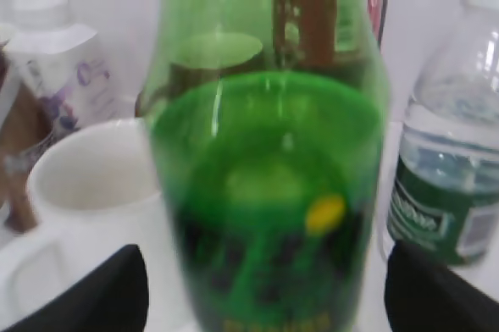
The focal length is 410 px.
Is the tool tip left of the white carton bottle seen at 55,52? Write 1 for yes and 0 for no.
Answer:
0
How much does the wrist need to advance for the fingertips to be even with the white carton bottle seen at 55,52, in centimeters? Just the number.
Answer:
28.5
Which way, up or down in the wrist camera picture, should the jaws move so they point straight at the white carton bottle seen at 55,52?
Answer:
up
